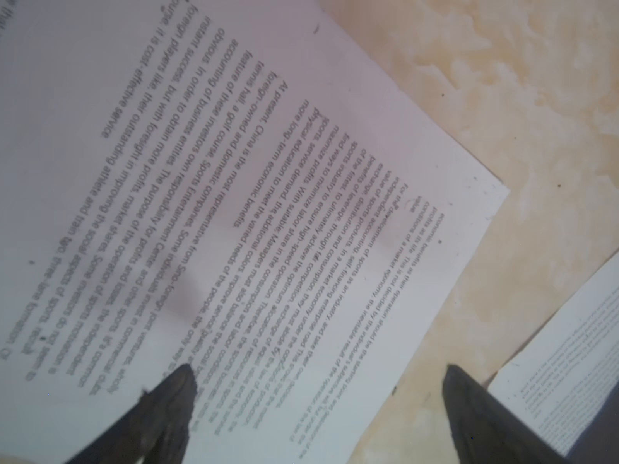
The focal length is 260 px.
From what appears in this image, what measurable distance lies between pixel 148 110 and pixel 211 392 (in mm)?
116

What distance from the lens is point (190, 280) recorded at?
0.370ft

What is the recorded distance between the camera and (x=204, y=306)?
11.6cm

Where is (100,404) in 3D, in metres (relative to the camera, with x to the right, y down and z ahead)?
(-0.088, 0.068, 0.112)

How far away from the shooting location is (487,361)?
0.548 ft

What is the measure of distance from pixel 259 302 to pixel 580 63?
21.9 cm

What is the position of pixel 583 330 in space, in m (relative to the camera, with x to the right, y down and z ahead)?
(0.204, 0.069, 0.187)

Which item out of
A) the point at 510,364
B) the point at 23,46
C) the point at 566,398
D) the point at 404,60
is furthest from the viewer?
the point at 566,398

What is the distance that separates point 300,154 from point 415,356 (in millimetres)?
125

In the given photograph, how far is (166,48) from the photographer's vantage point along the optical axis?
9.6 centimetres

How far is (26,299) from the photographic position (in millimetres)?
99

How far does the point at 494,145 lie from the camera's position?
0.140 m

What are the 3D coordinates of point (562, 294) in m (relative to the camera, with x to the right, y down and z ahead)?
(0.176, 0.040, 0.175)

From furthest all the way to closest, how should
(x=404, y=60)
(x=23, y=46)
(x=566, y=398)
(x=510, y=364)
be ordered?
(x=566, y=398)
(x=510, y=364)
(x=404, y=60)
(x=23, y=46)

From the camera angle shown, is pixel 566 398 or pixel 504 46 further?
pixel 566 398

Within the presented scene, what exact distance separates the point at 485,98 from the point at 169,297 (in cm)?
17.9

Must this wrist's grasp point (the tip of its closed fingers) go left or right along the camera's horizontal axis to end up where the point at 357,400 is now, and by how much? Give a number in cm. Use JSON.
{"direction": "right", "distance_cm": 2.5}

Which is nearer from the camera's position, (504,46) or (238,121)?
(238,121)

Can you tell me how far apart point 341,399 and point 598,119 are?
0.222 m

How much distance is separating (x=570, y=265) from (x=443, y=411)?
0.127 metres

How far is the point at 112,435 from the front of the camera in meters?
0.065

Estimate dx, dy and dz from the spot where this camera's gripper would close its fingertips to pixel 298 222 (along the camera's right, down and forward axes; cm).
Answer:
(-0.7, -5.5, 2.5)

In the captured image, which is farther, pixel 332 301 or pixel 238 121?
pixel 332 301

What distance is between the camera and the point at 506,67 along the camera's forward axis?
13.4 centimetres

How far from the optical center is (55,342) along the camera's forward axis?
0.104 meters

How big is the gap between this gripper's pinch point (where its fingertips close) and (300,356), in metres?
0.039

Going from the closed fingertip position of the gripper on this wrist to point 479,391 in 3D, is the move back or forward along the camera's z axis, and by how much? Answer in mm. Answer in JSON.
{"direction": "back", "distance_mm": 18}
